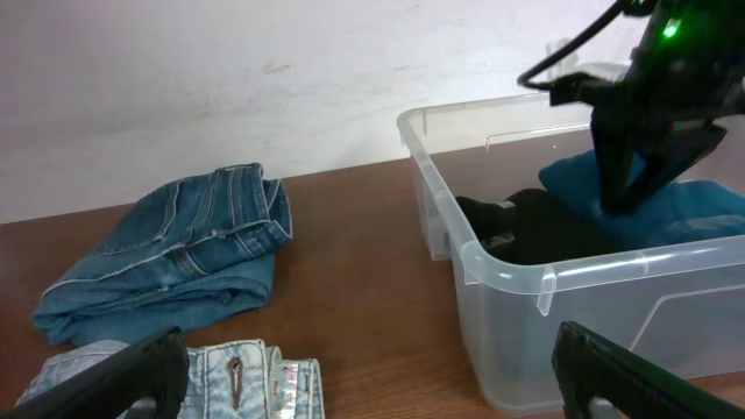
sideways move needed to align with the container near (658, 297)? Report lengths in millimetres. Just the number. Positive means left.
-144
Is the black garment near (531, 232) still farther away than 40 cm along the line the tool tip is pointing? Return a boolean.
false
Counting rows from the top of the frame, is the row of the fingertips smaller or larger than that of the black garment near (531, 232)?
larger
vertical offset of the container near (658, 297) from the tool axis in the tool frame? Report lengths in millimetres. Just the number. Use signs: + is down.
50
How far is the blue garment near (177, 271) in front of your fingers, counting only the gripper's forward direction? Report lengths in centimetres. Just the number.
21.1
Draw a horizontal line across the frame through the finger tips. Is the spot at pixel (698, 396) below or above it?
below
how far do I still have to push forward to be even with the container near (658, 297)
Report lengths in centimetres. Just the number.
8.0
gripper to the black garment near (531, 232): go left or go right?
right
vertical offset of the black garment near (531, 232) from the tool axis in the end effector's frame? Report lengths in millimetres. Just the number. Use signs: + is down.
80
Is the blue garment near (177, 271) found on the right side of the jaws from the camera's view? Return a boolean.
false
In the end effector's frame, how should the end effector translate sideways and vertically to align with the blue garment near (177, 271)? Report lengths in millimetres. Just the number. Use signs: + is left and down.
[178, 128]
